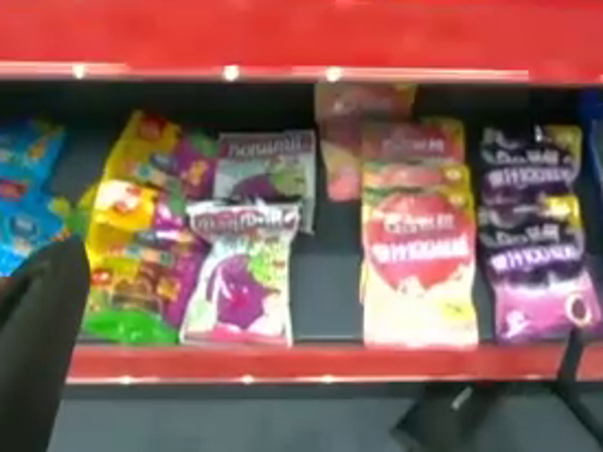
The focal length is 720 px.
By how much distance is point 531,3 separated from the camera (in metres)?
0.34

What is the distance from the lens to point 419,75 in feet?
1.16

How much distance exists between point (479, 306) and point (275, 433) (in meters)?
0.44

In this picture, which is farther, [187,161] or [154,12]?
[187,161]

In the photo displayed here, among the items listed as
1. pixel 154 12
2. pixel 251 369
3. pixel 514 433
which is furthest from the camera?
pixel 514 433

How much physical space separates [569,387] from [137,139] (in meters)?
0.74

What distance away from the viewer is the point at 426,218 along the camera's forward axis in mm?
721

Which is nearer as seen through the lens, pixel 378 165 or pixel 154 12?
pixel 154 12

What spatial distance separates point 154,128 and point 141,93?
53 mm

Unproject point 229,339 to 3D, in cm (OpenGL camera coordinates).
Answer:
(-6.8, -10.8, -67.2)

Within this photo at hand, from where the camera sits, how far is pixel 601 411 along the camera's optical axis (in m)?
1.07

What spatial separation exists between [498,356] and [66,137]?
0.52 metres

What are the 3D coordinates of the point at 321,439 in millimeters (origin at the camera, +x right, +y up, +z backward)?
(29, -313, -1017)

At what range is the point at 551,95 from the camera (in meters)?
0.82

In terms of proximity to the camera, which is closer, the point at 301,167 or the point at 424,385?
the point at 301,167

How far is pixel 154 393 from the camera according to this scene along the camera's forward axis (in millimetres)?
1043

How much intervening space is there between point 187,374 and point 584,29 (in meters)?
0.49

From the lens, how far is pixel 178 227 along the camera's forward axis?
73.6cm

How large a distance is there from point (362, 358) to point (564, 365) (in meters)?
0.21

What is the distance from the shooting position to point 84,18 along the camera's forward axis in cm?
33.6

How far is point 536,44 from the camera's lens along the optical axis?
1.140 feet

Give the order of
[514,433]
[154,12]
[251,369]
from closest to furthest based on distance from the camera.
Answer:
1. [154,12]
2. [251,369]
3. [514,433]

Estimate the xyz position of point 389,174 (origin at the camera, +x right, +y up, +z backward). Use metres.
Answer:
(0.091, 0.051, -0.752)
